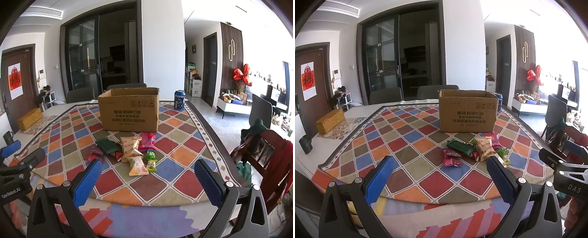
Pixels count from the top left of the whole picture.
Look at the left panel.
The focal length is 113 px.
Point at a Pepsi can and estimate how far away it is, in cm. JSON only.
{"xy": [179, 100], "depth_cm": 61.0}
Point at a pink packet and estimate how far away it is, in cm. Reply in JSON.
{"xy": [147, 141], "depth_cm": 35.8}
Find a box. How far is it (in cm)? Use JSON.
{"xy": [129, 109], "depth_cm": 40.2}
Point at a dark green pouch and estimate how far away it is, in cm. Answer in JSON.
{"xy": [107, 145], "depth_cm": 33.7}
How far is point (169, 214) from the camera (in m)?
0.176
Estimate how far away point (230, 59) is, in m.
1.675
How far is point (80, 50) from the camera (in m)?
1.377
